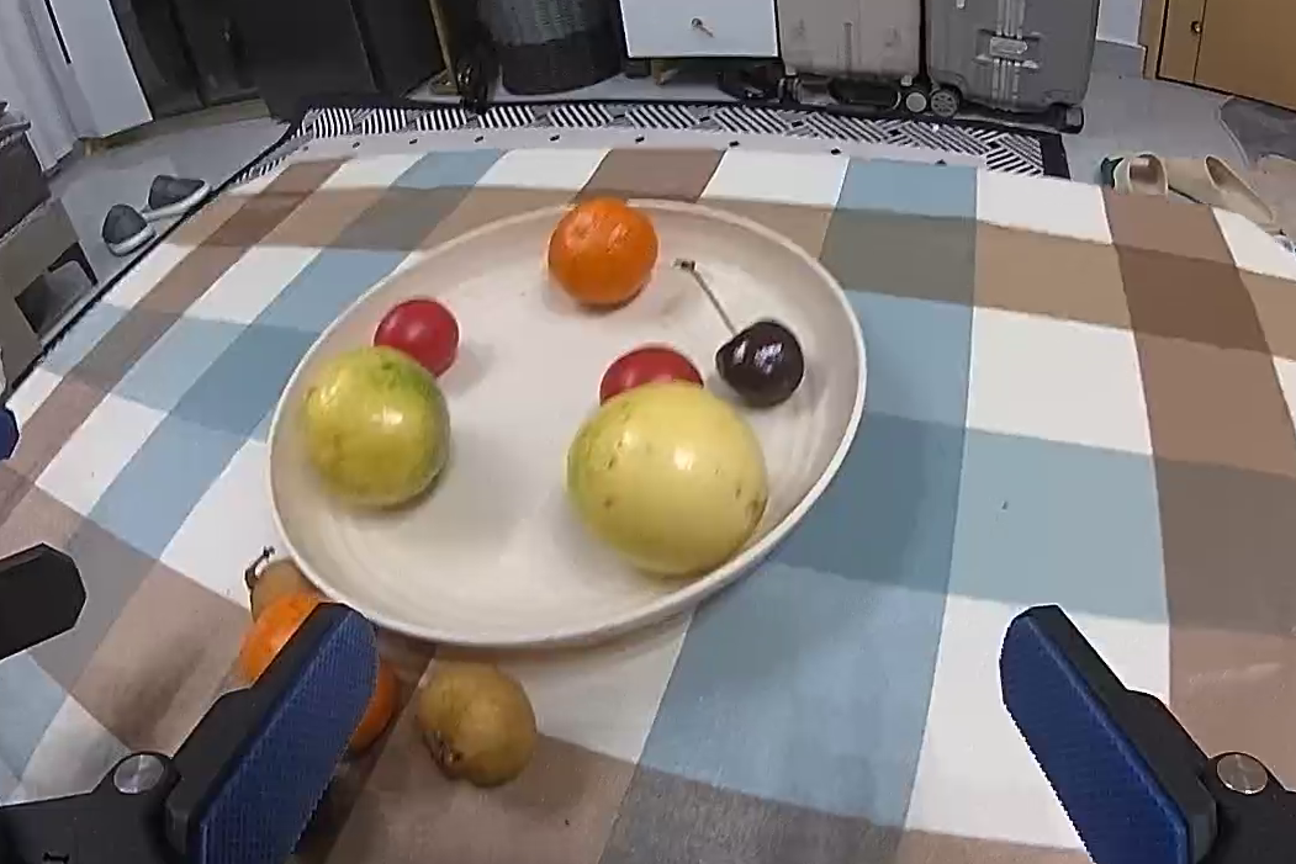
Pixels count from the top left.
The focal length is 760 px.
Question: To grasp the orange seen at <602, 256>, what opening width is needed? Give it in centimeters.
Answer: Roughly 4.0 cm.

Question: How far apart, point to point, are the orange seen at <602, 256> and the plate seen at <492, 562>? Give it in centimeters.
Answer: 11.9 cm or so.

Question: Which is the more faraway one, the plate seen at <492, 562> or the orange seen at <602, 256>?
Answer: The orange.

